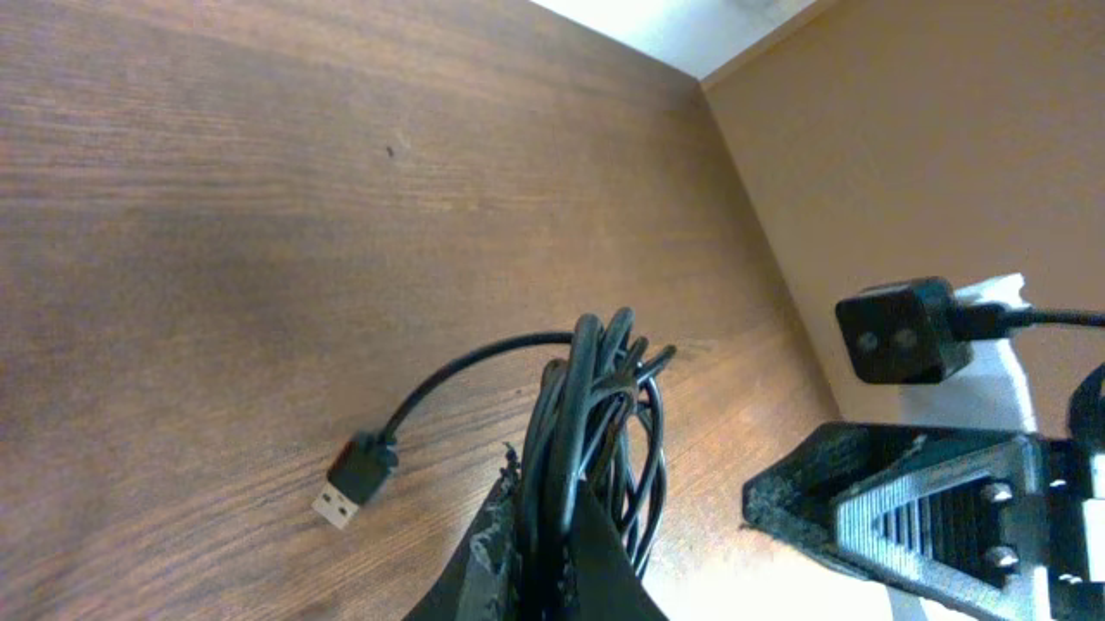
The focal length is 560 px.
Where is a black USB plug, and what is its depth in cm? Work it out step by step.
Pixel: (366, 463)
Edges: (327, 518), (382, 439)
Size in the image = √((382 - 327)² + (518 - 439)²) = 96 px
Real size ≈ 4.5 cm
Distance = focal length × real size / size in the image = 560 × 4.5 / 96 = 26.2 cm
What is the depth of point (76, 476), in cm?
20.4
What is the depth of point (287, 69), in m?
0.336
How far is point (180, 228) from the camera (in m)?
0.260
